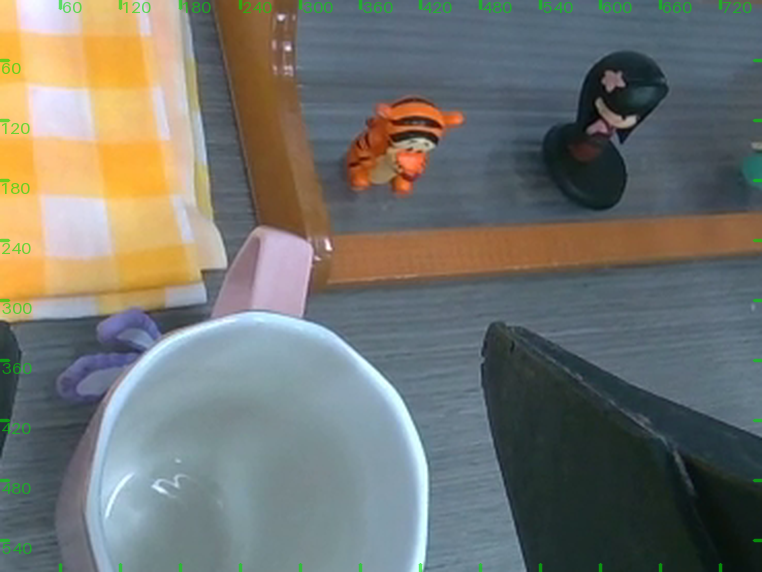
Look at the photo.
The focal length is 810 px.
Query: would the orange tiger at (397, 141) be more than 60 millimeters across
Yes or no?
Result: No
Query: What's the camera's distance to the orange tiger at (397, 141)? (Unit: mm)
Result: 305 millimeters or so.
